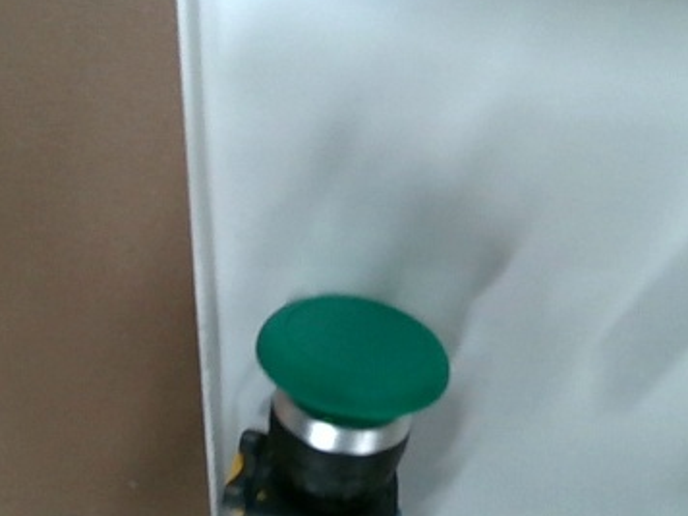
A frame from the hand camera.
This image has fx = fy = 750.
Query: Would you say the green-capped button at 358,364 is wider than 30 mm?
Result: yes
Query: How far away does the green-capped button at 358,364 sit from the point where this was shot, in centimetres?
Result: 18.9 cm or so.
